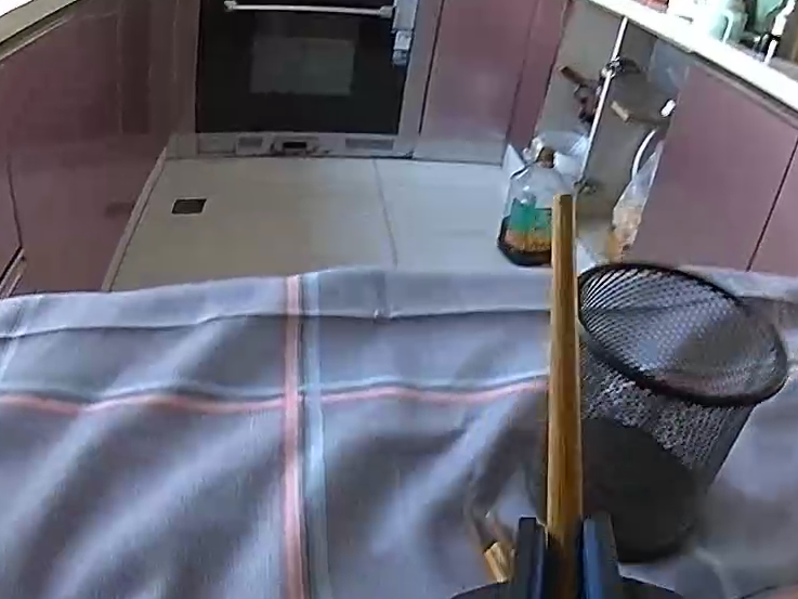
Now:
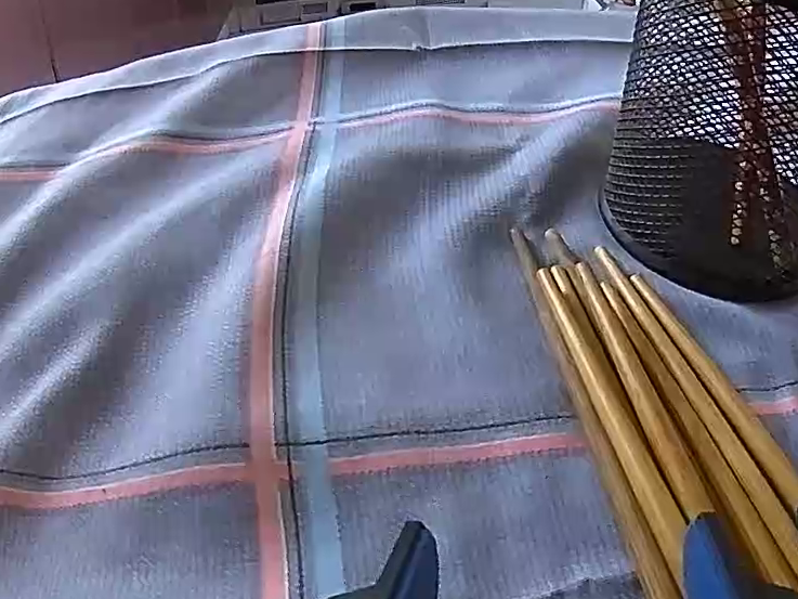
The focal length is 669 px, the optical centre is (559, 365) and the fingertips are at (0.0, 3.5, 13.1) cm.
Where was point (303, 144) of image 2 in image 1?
[298, 417]
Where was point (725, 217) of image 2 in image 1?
[621, 493]
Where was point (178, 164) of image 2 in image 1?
[194, 422]
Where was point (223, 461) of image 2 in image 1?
out of view
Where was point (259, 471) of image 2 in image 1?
out of view
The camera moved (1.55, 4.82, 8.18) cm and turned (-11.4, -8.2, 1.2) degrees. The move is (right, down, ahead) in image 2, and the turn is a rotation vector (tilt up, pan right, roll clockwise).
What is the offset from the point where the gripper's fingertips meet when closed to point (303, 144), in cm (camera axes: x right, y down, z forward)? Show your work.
In image 1: (298, 417)
Lens distortion: too large to triangulate
Depth ≈ 22.3 cm
Right of the camera ≈ -9.4 cm
Down from the camera ≈ -8.1 cm
From the fingertips = (right, down, depth) - fingertips = (-9.4, -8.1, 22.3) - (0.0, 3.5, 13.1) = (-9.4, -11.6, 9.2) cm
If I closed now, would that point be between the fingertips? no
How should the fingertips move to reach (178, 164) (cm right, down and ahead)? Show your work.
In image 1: (194, 422)
Lens distortion: too large to triangulate
Depth ≈ 20.9 cm
Right of the camera ≈ -14.1 cm
Down from the camera ≈ -7.4 cm
From the fingertips = (right, down, depth) - fingertips = (-14.1, -7.4, 20.9) - (0.0, 3.5, 13.1) = (-14.1, -10.9, 7.8) cm
If I closed now, would that point be between the fingertips? no
